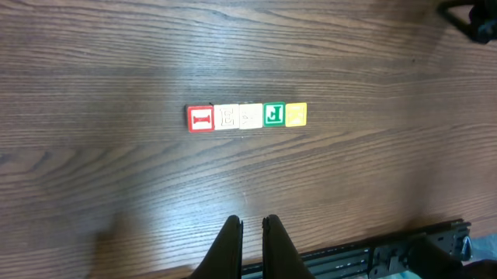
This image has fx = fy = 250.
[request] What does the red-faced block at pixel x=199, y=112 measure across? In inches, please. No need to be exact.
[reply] Probably around 1 inch.
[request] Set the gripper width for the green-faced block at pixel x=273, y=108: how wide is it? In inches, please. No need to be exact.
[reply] Close to 1 inch.
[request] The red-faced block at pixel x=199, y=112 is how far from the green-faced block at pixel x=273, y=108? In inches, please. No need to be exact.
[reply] That's roughly 4 inches.
